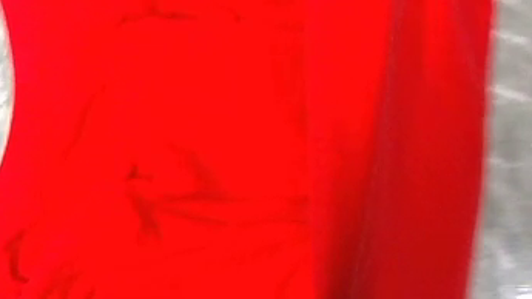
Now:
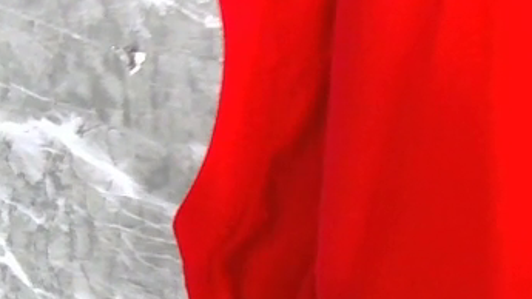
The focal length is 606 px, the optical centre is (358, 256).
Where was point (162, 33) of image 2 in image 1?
out of view
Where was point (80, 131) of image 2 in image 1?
out of view
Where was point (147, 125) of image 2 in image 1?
out of view
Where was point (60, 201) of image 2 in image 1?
out of view
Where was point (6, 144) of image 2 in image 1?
out of view
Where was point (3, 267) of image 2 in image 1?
out of view
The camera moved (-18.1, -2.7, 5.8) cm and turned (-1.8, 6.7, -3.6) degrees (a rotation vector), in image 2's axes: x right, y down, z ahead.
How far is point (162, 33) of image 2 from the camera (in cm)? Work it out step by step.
Same point in image 1: out of view, so can't triangulate
Depth ≈ 24.6 cm
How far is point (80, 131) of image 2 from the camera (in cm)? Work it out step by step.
Same point in image 1: out of view, so can't triangulate
Depth ≈ 24.5 cm
